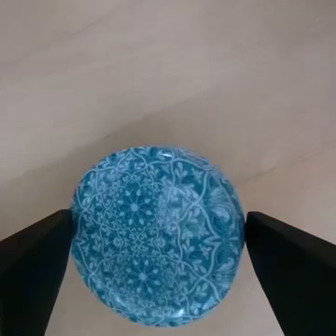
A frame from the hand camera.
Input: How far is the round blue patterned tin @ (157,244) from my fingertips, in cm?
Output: 0.9
